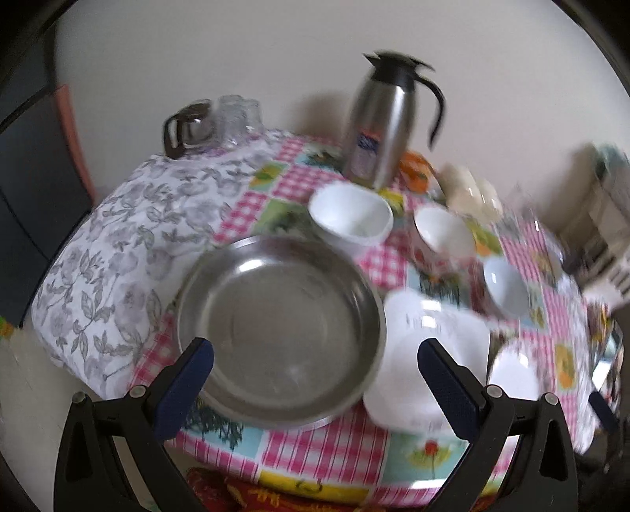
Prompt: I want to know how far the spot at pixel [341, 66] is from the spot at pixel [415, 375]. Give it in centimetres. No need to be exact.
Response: About 64cm

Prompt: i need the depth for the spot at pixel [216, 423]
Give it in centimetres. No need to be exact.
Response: About 20cm

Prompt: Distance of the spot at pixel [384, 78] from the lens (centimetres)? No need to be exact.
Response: About 30cm

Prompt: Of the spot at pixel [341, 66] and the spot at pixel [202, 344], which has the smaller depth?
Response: The spot at pixel [202, 344]

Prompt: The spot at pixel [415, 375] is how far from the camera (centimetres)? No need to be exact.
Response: About 25cm

